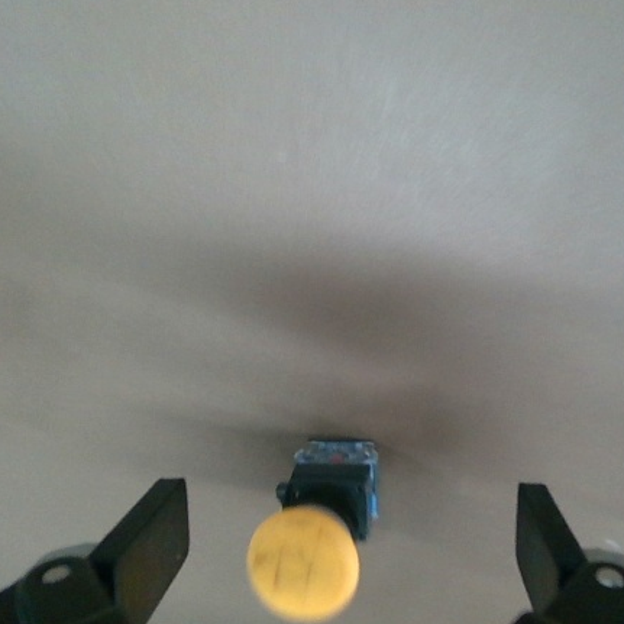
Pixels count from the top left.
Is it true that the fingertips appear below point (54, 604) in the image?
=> No.
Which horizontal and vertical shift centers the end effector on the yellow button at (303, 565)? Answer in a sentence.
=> The move is 1.9 centimetres to the left and 3.3 centimetres down.
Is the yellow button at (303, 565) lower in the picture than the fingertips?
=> Yes.
